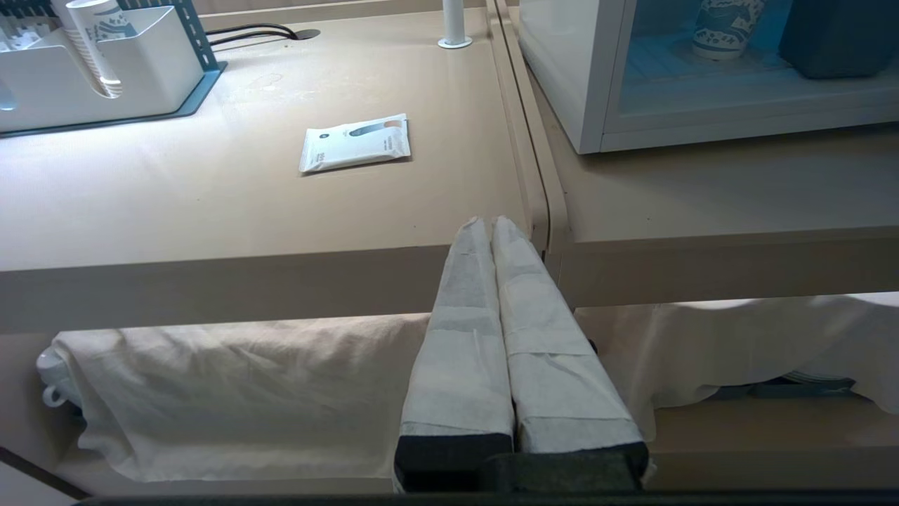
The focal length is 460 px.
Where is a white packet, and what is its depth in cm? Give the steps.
Pixel: (356, 142)
Edge pixels: (301, 152), (407, 135)
Apparent size = sqrt((407 - 301)^2 + (152 - 135)^2) = 107 px
Actual size ≈ 12.4 cm
Distance = focal length * actual size / apparent size = 460 * 12.4 / 107 = 53.3 cm
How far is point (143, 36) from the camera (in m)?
0.58
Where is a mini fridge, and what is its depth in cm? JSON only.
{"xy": [562, 85], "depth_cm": 49.1}
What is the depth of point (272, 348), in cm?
74.5
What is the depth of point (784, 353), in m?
0.70
